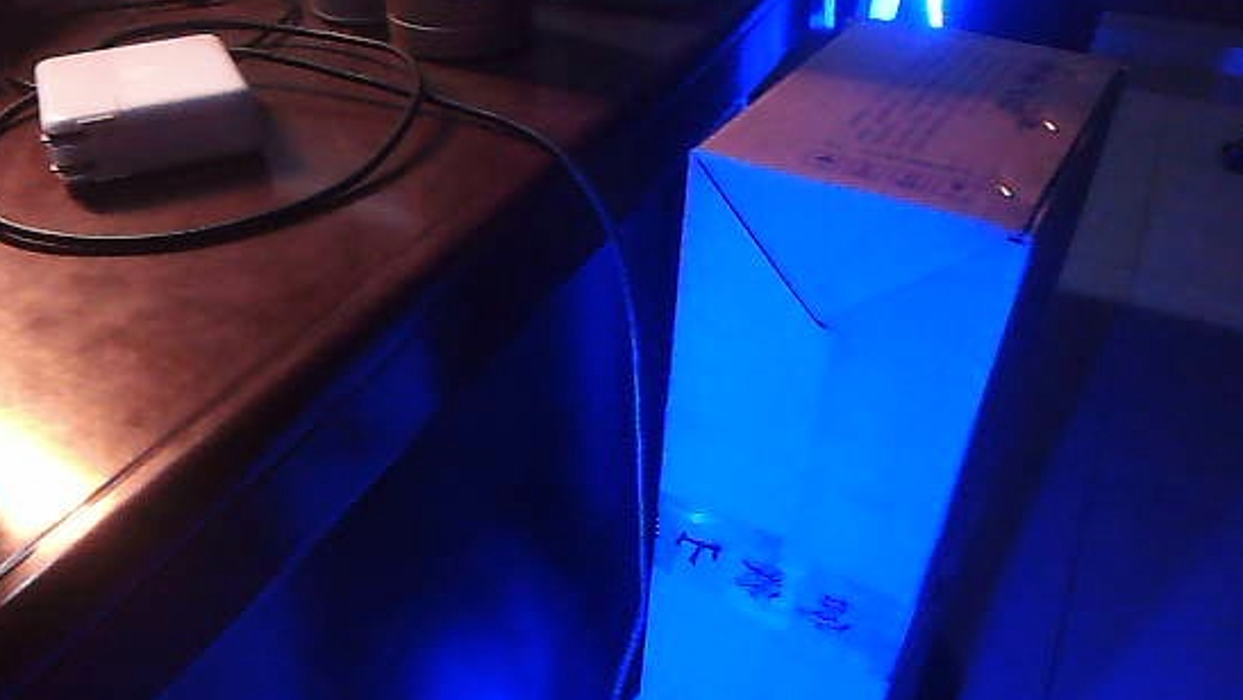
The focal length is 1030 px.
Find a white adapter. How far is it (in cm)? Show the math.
Position in the image: (148, 105)
Opposite edges: (42, 131), (253, 89)
Apparent size = sqrt((253 - 42)**2 + (131 - 89)**2) = 215 px
True size ~ 7.9 cm
Distance = focal length * true size / apparent size = 1030 * 7.9 / 215 = 37.8 cm
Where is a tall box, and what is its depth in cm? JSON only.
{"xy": [873, 437], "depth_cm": 37.0}
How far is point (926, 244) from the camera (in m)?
0.323
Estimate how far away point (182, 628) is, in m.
0.282
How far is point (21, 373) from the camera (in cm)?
30.7
